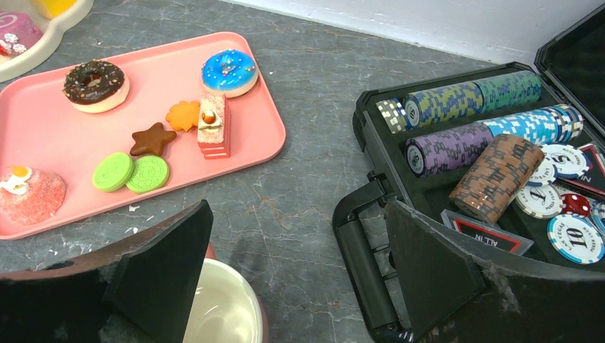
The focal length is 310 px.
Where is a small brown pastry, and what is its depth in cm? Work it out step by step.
Location: (152, 138)
Edges: (133, 139), (174, 139)
Size in pixels = 174 - 133 = 41 px
Real size ~ 4.4 cm
Distance = focal length * real size / size in pixels = 310 * 4.4 / 41 = 33.3 cm
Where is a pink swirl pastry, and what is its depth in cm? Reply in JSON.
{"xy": [19, 31], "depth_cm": 39.6}
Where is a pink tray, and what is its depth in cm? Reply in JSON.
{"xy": [57, 139], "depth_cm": 34.8}
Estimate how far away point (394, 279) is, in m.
0.274
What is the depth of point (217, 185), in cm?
32.4
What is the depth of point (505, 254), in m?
0.084
